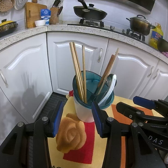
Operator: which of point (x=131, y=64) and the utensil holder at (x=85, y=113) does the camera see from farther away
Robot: point (x=131, y=64)
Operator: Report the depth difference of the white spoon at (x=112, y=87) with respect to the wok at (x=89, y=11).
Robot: -27.1 centimetres
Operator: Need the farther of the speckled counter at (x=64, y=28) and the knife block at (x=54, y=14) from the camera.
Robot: the knife block
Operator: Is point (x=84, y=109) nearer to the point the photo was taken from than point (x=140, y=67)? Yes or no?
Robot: yes
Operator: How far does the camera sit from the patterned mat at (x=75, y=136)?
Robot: 23.1 centimetres
